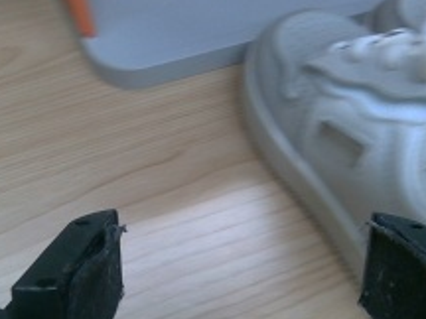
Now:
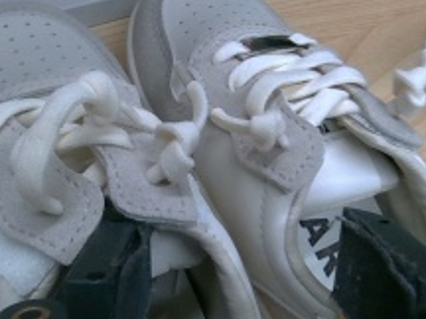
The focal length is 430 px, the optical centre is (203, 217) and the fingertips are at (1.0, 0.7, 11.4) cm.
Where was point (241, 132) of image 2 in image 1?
out of view
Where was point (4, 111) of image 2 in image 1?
[362, 41]
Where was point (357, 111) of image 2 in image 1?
out of view
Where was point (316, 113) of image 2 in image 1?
out of view
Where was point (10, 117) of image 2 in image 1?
[369, 43]
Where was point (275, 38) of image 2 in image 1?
out of view
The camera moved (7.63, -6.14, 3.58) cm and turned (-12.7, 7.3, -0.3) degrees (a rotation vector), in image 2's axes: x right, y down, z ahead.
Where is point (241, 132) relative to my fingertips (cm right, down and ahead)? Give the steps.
In image 1: out of view, so can't triangulate
Estimated depth ≈ 9.9 cm
Right of the camera = (x − centre x) × depth / focal length = (241 − 203) × 9.9 / 430 = 0.9 cm
Down from the camera = (y − centre y) × depth / focal length = (132 − 217) × 9.9 / 430 = -2.0 cm
Offset = (right, down, depth) − fingertips = (0.9, -2.0, 9.9) − (1.0, 0.7, 11.4) = (-0.1, -2.7, -1.5) cm
Would closing now pinch that exact spot? no
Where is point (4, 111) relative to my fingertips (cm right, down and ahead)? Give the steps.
In image 1: (362, 41)
Lens distortion: small
Corrected for the turn = (362, 41) rotated by (12.7, -7.3, 0.3) degrees = (319, -72)
Parallax in x = 319 − 4 = 315 px
Pixels from centre = 319 − 203 = 116 px
Depth = (focal length × move right − pixels from centre × move ahead) / parallax = (430 × 7.63 − 116 × 3.58) / 315 = (3280.9 − 415.28) / 315 = 2865.62 / 315 = 9.1 cm
Right of the camera = (x − centre x) × depth / focal length = (4 − 203) × 9.1 / 430 = -4.2 cm
Down from the camera = (y − centre y) × depth / focal length = (111 − 217) × 9.1 / 430 = -2.2 cm
Offset = (right, down, depth) − fingertips = (-4.2, -2.2, 9.1) − (1.0, 0.7, 11.4) = (-5.2, -2.9, -2.3) cm
Would closing now pinch that exact spot? no
